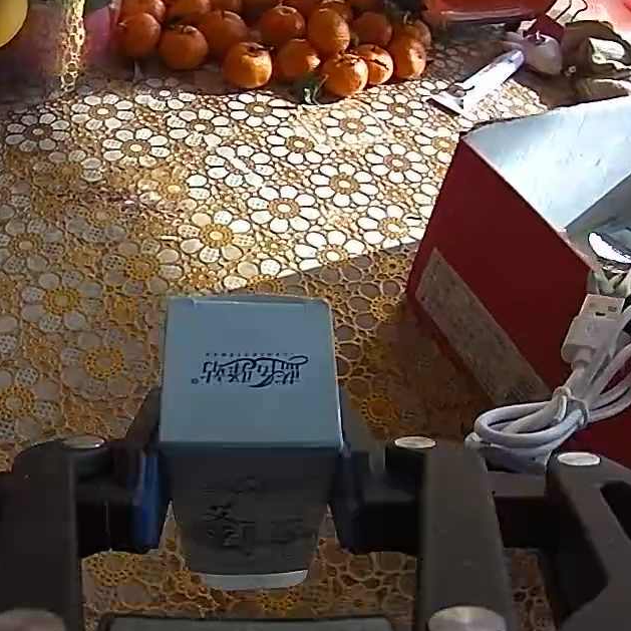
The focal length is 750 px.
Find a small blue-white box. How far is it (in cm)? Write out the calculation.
Position in the image: (252, 371)
Endpoints: (163, 368), (336, 373)
Size in the image = sqrt((336 - 163)^2 + (373 - 368)^2) = 173 px
Actual size ≈ 2.8 cm
Depth = focal length * actual size / size in the image = 750 * 2.8 / 173 = 12.1 cm
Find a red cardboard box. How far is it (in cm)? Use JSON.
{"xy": [497, 285], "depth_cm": 33.2}
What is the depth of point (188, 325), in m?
0.125
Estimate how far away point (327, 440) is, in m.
0.111
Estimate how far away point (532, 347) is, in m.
0.319
